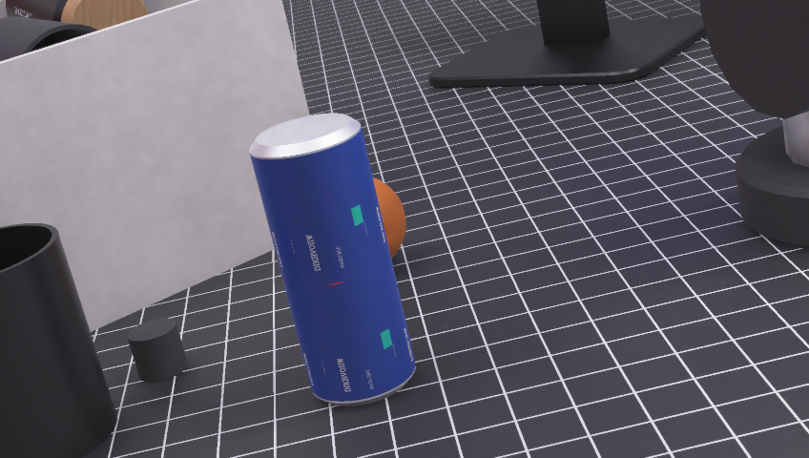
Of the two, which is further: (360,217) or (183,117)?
(183,117)

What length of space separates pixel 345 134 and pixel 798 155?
0.873 feet

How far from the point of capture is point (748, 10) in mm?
675

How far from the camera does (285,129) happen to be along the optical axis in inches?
23.96

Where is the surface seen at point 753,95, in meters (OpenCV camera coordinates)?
(0.186, -0.071, 0.695)

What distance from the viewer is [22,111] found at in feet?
2.438

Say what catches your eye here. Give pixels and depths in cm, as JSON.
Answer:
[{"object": "cap", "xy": [157, 349], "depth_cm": 69.5}]

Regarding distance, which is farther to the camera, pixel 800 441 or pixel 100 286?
pixel 100 286

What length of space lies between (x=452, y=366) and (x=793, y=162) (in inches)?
8.87

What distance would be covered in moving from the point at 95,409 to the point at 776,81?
1.258 feet

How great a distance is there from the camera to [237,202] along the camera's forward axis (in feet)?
2.748

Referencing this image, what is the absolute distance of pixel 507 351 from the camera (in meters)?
0.648

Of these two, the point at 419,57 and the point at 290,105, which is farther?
the point at 419,57

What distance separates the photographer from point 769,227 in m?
0.699

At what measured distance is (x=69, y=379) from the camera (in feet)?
2.060

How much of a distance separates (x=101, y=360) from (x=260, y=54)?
221mm

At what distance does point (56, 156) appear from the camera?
0.760 metres

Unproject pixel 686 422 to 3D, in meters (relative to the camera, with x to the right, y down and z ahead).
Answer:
(0.119, 0.082, 0.551)
